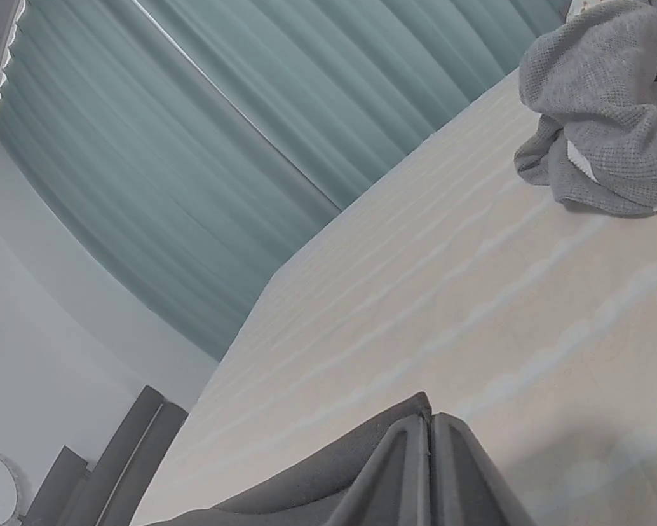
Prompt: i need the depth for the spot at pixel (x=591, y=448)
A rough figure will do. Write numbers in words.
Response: Eleven centimetres.

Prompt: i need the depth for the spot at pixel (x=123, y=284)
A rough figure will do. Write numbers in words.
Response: Two hundred twenty-eight centimetres.

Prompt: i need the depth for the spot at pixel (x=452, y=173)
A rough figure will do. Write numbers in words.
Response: Fifty-five centimetres.

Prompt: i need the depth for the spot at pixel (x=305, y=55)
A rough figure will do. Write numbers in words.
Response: One hundred twenty-eight centimetres.

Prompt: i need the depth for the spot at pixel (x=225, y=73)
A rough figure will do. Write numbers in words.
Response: One hundred forty-one centimetres.

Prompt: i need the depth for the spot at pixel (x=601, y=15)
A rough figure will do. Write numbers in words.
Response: Eighteen centimetres.

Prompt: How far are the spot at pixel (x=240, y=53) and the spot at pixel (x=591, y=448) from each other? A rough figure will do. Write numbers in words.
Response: One hundred sixty-eight centimetres.

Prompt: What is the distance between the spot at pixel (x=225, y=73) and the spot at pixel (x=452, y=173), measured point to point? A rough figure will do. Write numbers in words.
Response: One hundred thirty-two centimetres.

